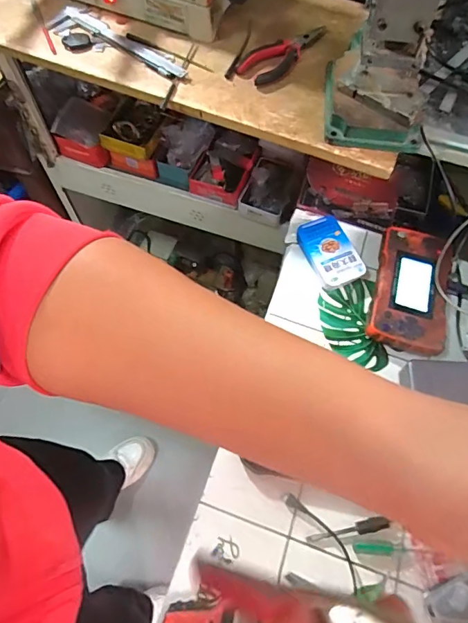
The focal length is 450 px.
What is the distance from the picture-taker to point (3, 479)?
1.103 ft

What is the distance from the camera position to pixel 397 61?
0.46 metres

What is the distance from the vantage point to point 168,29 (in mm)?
592

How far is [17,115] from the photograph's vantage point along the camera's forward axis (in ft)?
2.51

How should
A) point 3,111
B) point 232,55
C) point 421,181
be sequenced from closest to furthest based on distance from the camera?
point 232,55
point 3,111
point 421,181

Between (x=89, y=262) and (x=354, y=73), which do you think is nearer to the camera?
(x=89, y=262)

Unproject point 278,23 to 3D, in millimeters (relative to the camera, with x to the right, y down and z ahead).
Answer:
(67, -427, 612)

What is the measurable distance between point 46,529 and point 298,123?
46.8 centimetres

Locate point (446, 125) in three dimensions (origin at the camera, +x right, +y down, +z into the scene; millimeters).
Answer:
(279, -244, 547)

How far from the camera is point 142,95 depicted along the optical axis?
54.5 cm

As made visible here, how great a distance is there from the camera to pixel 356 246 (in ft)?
2.12

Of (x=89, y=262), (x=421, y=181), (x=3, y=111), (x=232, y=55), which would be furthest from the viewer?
(x=421, y=181)

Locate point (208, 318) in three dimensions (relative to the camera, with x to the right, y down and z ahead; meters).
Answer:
(-0.009, 0.002, 0.176)

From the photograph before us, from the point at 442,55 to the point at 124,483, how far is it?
1108mm

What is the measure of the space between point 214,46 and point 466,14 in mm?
395

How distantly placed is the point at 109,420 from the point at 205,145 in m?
0.73

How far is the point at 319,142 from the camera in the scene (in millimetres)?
516

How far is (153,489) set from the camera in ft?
4.02

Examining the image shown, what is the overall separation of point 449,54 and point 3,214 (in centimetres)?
66.5

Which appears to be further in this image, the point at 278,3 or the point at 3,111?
the point at 3,111

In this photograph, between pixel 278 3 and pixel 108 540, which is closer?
pixel 278 3

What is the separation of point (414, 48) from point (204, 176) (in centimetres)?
45.2

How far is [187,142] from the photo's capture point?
81.0 centimetres
